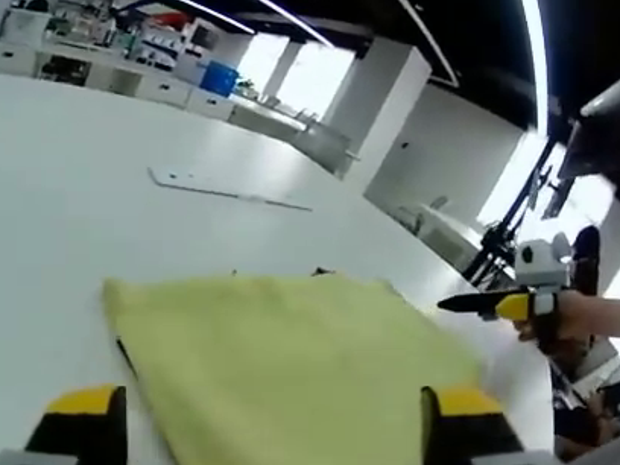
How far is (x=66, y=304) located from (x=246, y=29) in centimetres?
734.6

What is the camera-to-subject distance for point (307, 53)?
5652mm

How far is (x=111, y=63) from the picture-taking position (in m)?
1.735

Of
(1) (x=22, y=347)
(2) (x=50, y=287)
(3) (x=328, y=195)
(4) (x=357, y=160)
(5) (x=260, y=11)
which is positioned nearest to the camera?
(1) (x=22, y=347)

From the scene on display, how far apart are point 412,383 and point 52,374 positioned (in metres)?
0.275

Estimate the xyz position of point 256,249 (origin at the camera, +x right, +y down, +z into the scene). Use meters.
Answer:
(-0.058, 0.018, 0.340)

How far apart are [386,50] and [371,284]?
4.721m

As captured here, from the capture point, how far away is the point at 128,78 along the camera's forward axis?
194.3 centimetres

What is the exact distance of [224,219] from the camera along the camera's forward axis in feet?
1.200

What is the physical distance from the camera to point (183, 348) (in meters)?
0.168

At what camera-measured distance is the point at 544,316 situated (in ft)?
1.075

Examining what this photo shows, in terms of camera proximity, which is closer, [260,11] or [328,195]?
[328,195]

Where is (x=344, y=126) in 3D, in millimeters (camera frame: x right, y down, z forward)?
(525, -1555, 4542)

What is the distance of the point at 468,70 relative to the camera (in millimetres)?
3888

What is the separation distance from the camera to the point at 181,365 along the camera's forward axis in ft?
0.515

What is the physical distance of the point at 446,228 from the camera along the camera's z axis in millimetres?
2232

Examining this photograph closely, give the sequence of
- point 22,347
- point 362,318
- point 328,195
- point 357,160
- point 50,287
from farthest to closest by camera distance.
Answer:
point 357,160, point 328,195, point 362,318, point 50,287, point 22,347

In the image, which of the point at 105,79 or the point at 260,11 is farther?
the point at 260,11

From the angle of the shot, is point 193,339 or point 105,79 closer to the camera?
point 193,339

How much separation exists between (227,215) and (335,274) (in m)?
0.149

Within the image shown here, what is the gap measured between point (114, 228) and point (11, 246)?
0.320 ft

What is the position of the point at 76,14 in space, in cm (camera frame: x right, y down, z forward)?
(-372.2, -385.6, 335.9)

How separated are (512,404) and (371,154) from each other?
4554 mm
